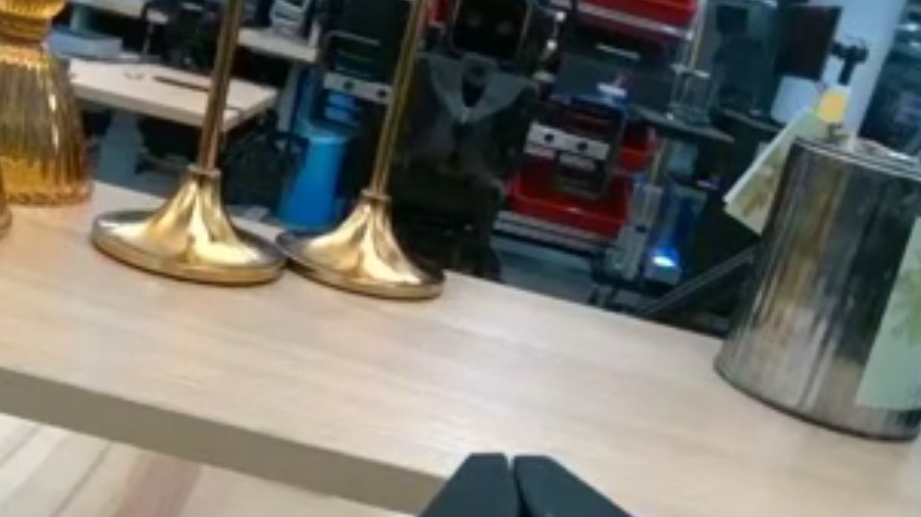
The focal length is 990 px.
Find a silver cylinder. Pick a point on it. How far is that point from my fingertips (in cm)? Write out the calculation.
Where the fingertips would meet: at (516, 510), depth ≈ 11.0 cm
Silver cylinder: at (876, 255), depth ≈ 32.4 cm
Forward = object depth - fingertip depth = 32.4 - 11.0 = 21.4 cm
Right of the fingertips ≈ 13.8 cm
Down from the fingertips ≈ -4.6 cm
Distance = √(forward² + right² + down²) = √(21.4² + 13.8² + (-4.6)²) = 25.9 cm
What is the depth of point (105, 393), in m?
0.231
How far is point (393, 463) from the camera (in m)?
0.234
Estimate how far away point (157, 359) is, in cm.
25.6
